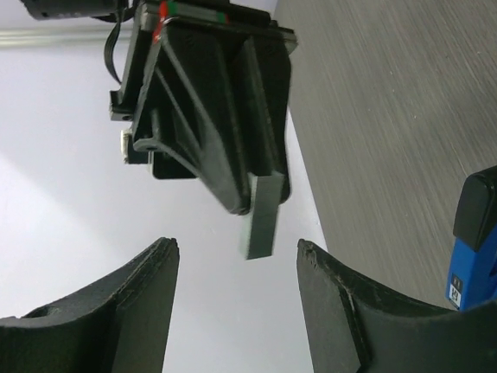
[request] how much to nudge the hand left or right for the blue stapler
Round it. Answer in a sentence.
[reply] The TCP must translate sideways to align with the blue stapler, by 20 centimeters right.
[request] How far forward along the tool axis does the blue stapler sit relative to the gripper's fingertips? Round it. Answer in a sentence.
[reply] To be level with the blue stapler, the gripper must still advance 5 centimeters.
